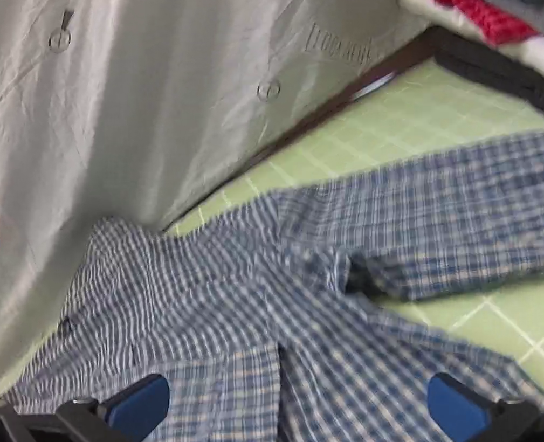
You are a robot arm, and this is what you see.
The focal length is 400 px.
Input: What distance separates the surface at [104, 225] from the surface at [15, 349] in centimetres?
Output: 28.2 centimeters
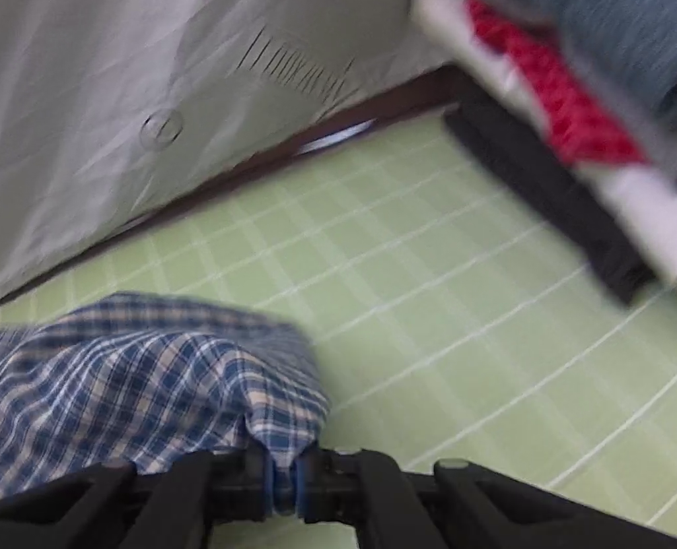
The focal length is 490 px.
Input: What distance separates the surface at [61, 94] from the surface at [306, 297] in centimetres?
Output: 22.9 centimeters
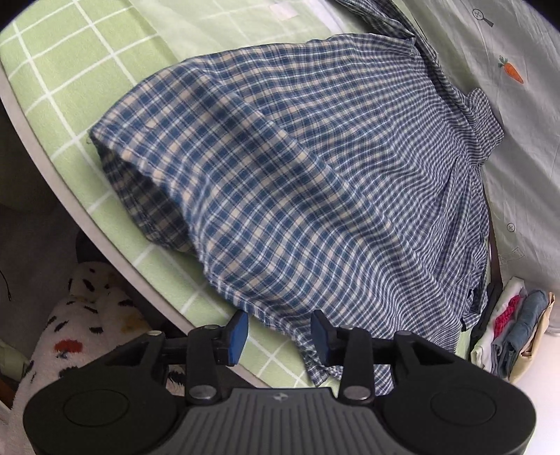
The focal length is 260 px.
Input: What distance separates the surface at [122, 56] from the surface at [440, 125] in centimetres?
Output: 43.2 centimeters
